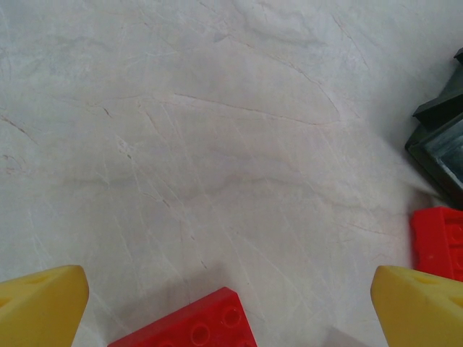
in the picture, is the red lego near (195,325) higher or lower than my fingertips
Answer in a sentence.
The red lego near (195,325) is lower in the picture.
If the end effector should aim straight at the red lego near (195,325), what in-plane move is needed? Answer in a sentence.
That's 1.5 centimetres left and 4.3 centimetres down.
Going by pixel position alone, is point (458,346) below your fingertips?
Yes.
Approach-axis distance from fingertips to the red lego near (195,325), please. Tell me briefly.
About 1.6 centimetres, forward only.
